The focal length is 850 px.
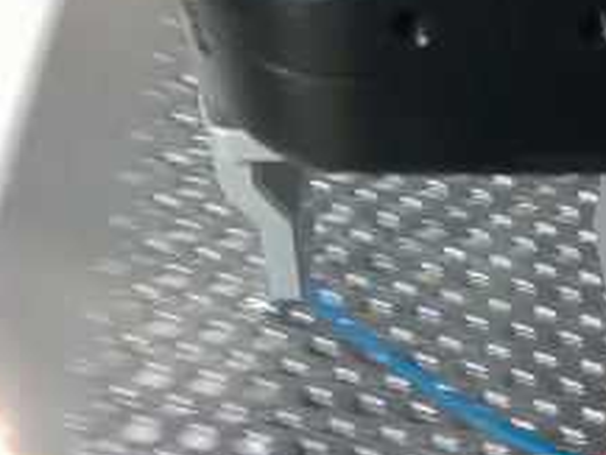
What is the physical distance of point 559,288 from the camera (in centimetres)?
35.2

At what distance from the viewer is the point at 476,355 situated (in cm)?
33.6

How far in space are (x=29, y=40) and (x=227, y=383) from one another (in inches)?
6.84

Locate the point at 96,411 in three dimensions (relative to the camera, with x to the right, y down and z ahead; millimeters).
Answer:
(-74, 67, 317)

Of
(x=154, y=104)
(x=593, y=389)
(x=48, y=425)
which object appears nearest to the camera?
(x=48, y=425)

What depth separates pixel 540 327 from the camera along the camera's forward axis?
34.3 centimetres

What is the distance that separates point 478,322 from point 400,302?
0.110 feet

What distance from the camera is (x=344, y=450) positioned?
0.32 meters

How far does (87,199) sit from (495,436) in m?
0.19

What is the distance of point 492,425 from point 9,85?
0.24 meters

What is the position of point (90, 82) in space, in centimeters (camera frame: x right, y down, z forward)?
(-8.9, -6.2, 37.5)

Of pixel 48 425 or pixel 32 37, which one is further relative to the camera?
pixel 32 37

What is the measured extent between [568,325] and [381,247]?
85mm

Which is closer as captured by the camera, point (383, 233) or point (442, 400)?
point (442, 400)

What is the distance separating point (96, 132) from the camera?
0.36m

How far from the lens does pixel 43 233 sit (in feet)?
1.13

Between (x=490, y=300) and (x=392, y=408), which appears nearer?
(x=392, y=408)

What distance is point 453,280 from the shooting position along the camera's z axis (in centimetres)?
34.9

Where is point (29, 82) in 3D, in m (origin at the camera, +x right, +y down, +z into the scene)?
(-0.114, -0.061, 0.372)

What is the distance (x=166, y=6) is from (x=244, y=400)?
18.4 centimetres

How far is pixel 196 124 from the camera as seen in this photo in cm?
37.1

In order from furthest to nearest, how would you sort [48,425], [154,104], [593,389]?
[154,104], [593,389], [48,425]

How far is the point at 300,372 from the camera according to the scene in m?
0.33
